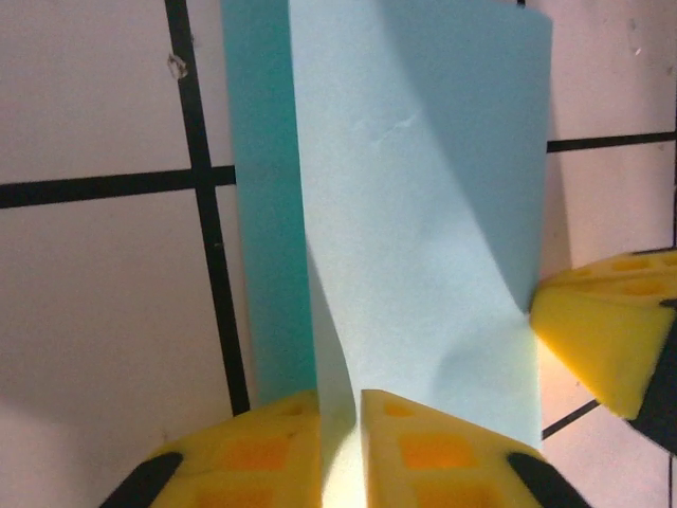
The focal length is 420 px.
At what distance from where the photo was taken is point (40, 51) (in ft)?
0.225

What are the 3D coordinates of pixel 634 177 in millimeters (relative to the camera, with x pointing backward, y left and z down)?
(-163, -117, -31)

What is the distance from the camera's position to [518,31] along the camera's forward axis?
4.84 inches

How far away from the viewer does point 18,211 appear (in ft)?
0.227

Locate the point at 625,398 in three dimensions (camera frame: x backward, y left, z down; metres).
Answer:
(-0.108, -0.076, 0.037)

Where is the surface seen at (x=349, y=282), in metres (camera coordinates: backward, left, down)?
(-0.101, -0.003, 0.006)

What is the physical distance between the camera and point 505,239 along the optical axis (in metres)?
0.128

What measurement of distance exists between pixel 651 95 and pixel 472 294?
0.120 m

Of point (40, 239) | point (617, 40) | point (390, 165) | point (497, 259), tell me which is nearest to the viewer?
point (40, 239)

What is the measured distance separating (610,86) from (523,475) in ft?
0.488

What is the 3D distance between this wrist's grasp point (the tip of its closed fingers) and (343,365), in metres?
0.011

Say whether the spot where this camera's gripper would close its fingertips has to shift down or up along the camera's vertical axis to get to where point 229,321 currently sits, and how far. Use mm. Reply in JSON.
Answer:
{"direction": "up", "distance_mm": 20}

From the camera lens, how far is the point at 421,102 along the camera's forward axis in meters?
0.107

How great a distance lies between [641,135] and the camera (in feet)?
0.536

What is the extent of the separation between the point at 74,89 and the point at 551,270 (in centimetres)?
14.2

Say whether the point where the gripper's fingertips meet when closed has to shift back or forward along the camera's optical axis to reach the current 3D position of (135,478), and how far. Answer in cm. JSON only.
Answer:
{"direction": "back", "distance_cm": 3.5}

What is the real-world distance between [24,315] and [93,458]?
1.17 inches

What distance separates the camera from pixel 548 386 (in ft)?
0.484

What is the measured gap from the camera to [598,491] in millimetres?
172

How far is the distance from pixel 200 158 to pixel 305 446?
5.7 cm

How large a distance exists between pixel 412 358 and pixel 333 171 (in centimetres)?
5.4

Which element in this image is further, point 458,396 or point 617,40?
point 617,40

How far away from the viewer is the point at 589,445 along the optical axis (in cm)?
16.5

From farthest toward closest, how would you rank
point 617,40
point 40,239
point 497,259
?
point 617,40
point 497,259
point 40,239

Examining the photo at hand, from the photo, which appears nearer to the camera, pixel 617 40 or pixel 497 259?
pixel 497 259

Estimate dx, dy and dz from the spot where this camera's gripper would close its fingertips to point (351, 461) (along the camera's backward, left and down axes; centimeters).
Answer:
(-1.1, -0.2, 1.8)

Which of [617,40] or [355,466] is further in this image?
[617,40]
